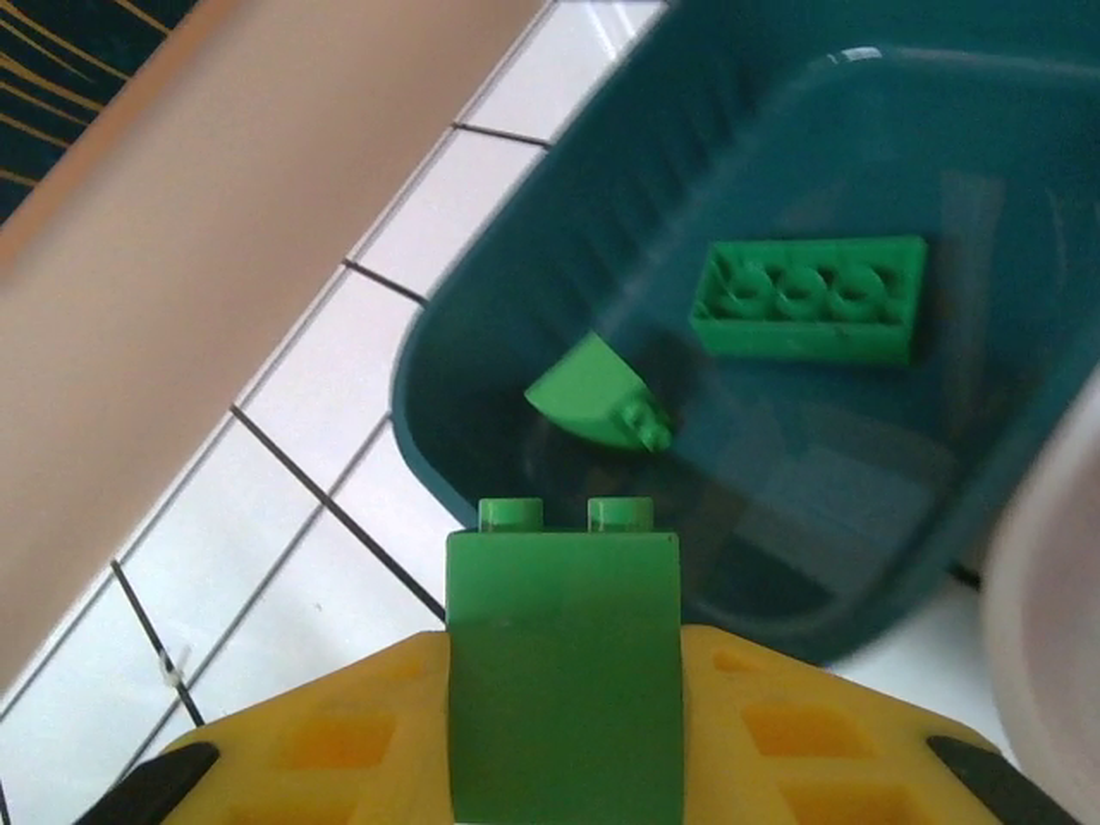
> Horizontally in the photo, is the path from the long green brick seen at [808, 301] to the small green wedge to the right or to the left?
left
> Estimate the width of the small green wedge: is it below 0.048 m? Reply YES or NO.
YES
